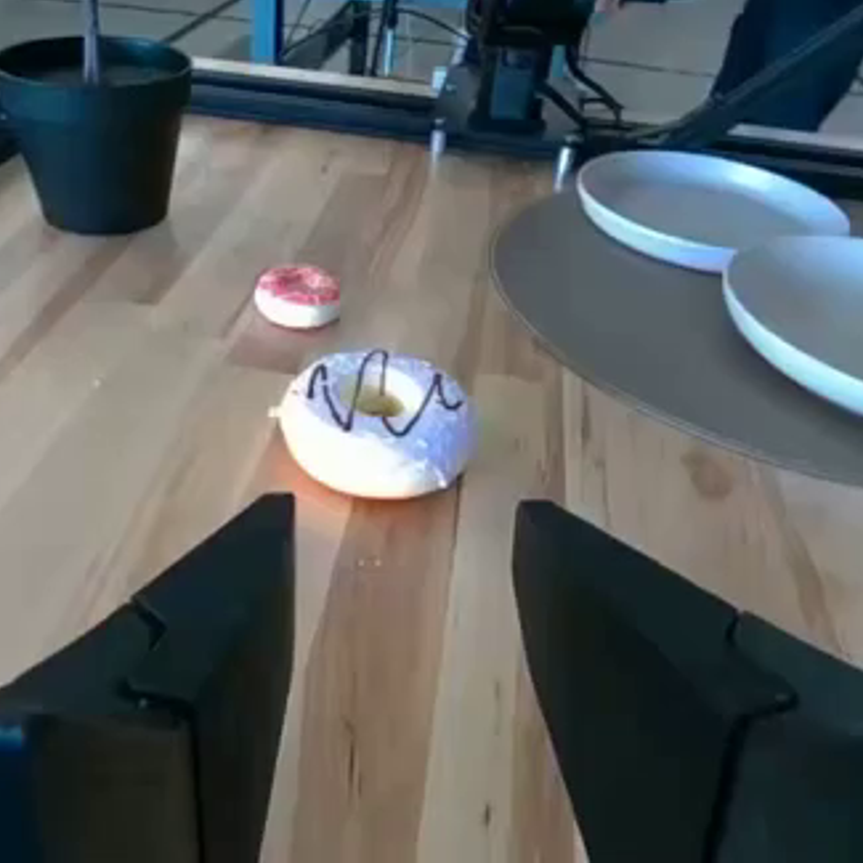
- the red-pink donut left or right of hand: Left
- jaw tips to the red-pink donut forward along the gripper's axis: 0.383 meters
